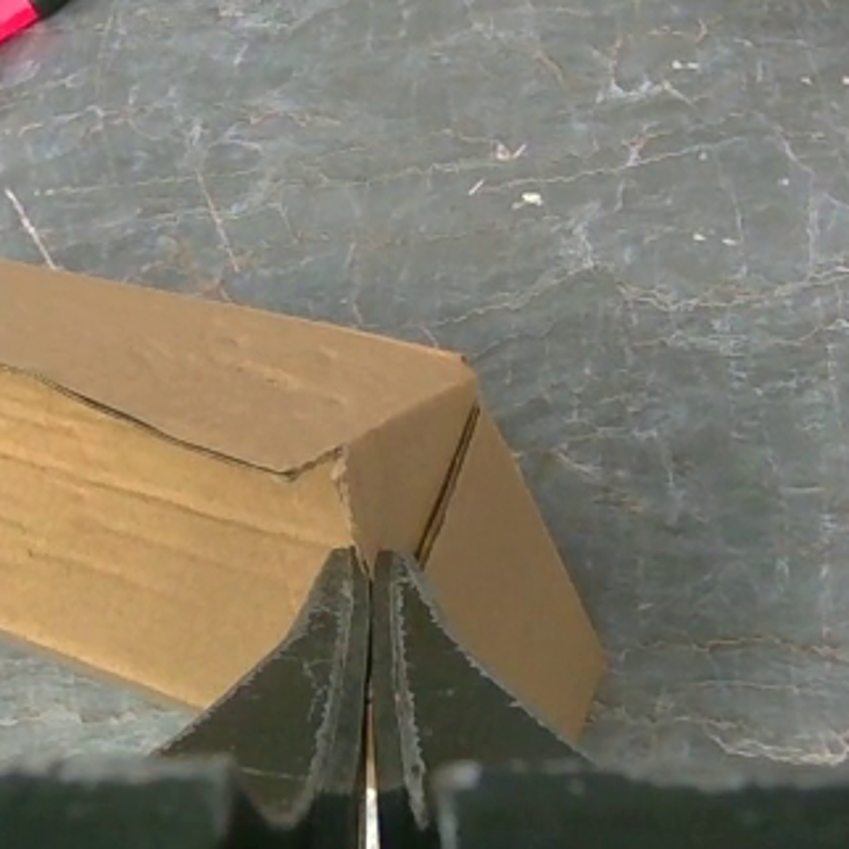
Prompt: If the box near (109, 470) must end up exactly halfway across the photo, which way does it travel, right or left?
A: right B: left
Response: A

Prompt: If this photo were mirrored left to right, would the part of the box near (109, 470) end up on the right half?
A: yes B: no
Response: A

